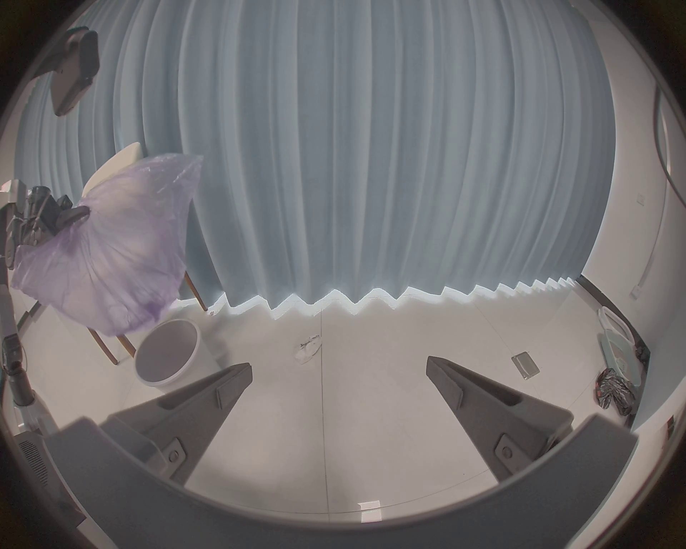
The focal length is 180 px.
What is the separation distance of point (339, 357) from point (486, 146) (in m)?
0.955

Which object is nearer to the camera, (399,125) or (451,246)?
(399,125)

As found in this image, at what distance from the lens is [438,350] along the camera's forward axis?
0.634 m

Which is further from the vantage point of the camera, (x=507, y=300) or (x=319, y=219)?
(x=507, y=300)

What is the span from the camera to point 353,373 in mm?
581

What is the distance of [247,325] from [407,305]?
0.737 metres

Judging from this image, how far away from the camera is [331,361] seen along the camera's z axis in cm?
61.9

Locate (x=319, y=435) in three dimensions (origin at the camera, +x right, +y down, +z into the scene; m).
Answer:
(-0.063, 0.443, 0.415)

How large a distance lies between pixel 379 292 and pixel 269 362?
595 mm

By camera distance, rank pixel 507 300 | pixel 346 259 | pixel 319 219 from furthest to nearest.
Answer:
pixel 507 300, pixel 346 259, pixel 319 219

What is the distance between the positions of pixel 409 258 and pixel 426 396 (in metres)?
0.512

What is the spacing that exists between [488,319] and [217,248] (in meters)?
1.240

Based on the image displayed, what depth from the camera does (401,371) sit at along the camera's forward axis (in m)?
0.578

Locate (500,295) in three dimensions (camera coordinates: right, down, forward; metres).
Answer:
(0.909, 0.118, 0.869)

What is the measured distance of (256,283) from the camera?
823 mm

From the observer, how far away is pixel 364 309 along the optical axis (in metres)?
0.834

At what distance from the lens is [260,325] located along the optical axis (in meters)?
0.749

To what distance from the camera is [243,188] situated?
0.508 meters

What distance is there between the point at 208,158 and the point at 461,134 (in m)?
0.876

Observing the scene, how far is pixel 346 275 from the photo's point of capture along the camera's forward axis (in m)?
0.784

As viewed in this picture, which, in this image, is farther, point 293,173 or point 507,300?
point 507,300

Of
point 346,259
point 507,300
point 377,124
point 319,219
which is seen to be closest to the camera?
point 377,124

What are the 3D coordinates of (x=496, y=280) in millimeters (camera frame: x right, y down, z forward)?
(853, 30, 846)
